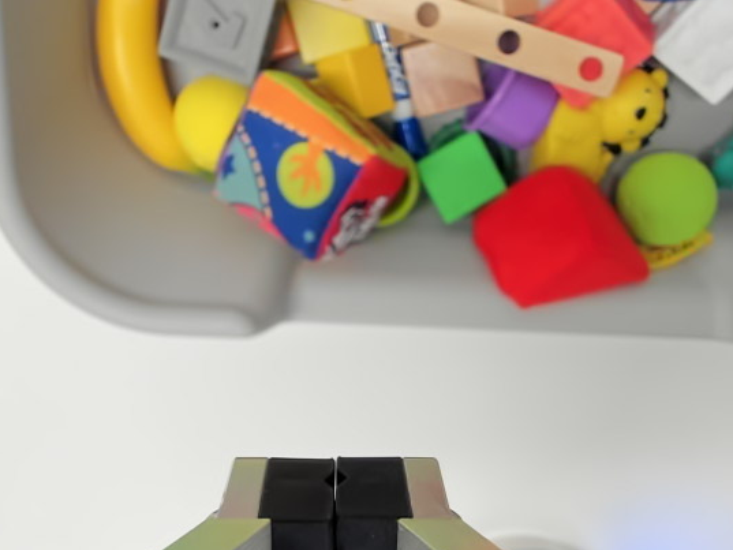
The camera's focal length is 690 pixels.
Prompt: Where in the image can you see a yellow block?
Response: <355, 79>

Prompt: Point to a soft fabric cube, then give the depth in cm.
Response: <305, 167>, 36.8 centimeters

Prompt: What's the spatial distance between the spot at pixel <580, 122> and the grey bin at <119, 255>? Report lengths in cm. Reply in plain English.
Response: About 29.4 centimeters, straight-line.

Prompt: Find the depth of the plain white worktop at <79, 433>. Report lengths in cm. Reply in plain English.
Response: Somewhere near 54.4 centimeters.

